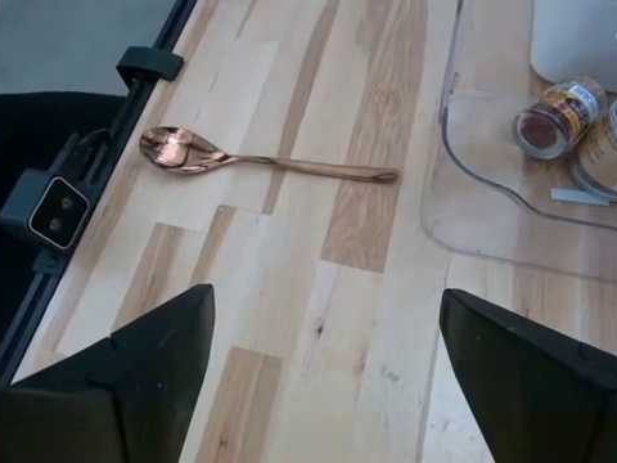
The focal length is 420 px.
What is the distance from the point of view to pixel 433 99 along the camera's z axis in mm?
358

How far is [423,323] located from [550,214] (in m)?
0.127

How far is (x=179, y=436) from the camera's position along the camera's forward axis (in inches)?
3.22

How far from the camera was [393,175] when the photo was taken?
1.082 feet

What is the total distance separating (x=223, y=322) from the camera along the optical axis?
290 mm

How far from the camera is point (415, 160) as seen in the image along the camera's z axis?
33.5cm

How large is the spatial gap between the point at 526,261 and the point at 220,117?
26.8cm

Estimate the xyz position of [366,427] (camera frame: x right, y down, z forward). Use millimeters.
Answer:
(36, 122, 260)

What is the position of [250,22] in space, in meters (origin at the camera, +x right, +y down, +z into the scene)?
(-0.058, -0.206, 0.407)

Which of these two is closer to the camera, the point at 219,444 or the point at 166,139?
the point at 219,444

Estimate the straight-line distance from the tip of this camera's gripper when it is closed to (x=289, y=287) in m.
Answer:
0.191

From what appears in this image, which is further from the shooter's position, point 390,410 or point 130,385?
point 390,410

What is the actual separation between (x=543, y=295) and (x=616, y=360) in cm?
24.5

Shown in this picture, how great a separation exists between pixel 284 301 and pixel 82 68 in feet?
5.098

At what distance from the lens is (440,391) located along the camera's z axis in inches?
10.49

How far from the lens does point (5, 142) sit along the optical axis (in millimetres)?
468

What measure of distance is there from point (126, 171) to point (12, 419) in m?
0.338

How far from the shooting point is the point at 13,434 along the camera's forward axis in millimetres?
38

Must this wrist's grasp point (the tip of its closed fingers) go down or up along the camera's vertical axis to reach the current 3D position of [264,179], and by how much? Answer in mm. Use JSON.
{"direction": "up", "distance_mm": 61}

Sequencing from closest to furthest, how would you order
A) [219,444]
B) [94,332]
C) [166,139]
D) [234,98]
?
[219,444] < [94,332] < [166,139] < [234,98]

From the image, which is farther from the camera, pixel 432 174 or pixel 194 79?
pixel 194 79

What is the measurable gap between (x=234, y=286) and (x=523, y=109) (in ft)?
0.900

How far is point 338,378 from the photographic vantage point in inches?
10.71

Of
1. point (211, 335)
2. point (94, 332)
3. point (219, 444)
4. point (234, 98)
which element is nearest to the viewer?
point (211, 335)

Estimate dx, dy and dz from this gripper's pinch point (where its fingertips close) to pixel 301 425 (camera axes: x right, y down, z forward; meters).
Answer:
(-0.011, 0.103, 0.152)

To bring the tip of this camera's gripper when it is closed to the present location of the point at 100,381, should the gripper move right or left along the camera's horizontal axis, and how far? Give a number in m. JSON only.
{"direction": "left", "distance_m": 0.036}

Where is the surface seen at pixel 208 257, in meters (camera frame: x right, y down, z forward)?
(-0.075, 0.020, 0.310)
